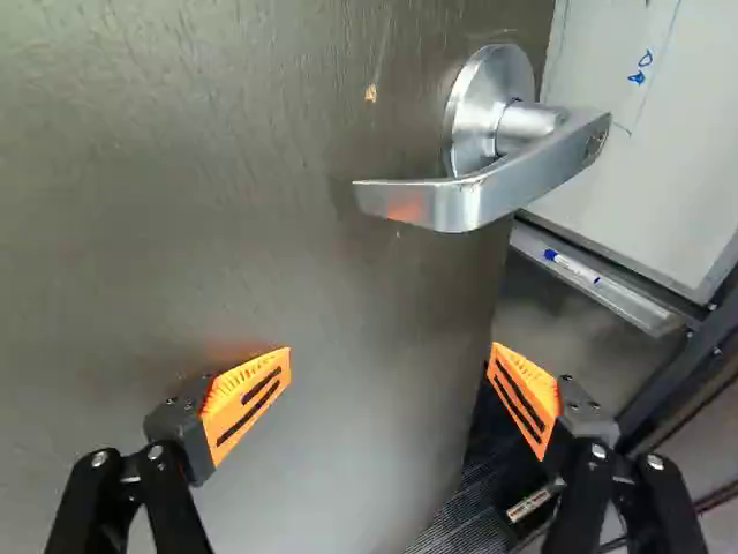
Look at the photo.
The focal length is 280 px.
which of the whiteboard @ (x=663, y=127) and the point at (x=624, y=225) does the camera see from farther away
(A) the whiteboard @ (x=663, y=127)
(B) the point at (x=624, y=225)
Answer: B
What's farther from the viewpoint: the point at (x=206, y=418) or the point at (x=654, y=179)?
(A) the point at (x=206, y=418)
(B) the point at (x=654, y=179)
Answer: B
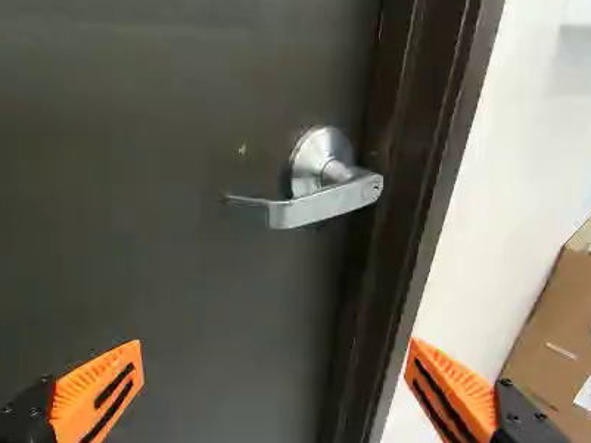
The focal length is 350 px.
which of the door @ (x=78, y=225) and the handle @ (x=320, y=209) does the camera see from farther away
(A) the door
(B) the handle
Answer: B
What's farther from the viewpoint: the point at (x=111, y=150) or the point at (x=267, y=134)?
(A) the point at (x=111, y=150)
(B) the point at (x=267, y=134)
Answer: B
